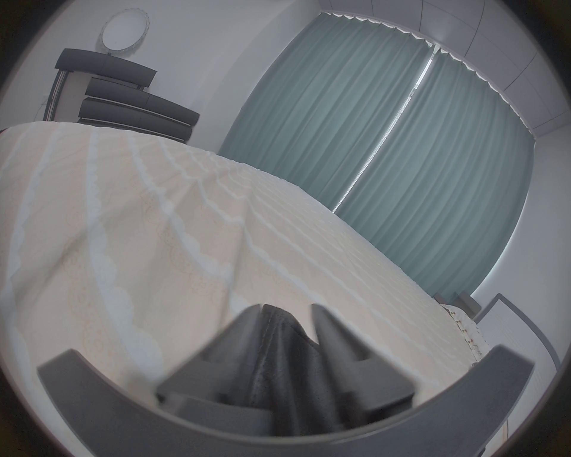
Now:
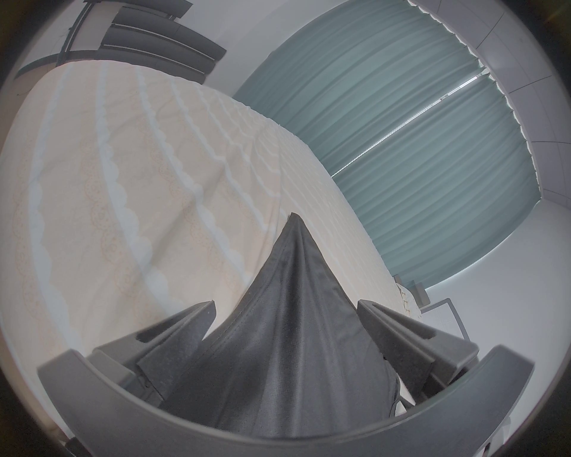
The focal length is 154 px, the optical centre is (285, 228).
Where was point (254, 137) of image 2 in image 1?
[207, 179]
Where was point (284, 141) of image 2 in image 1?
[264, 183]
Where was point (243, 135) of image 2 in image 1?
[183, 179]
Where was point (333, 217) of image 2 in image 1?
[354, 264]
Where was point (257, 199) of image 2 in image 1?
[157, 297]
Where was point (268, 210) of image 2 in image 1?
[190, 322]
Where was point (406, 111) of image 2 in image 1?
[385, 120]
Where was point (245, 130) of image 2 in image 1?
[192, 172]
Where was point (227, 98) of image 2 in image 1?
[178, 144]
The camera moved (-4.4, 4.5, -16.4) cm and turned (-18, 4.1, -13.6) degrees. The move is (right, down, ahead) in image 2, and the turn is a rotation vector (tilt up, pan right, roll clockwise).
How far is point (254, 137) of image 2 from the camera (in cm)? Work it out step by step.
Match in image 1: (207, 179)
Lens distortion: too large to triangulate
Estimated depth ≈ 36.8 cm
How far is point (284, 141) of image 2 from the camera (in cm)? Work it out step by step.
Match in image 1: (264, 183)
Lens distortion: too large to triangulate
Estimated depth ≈ 59.9 cm
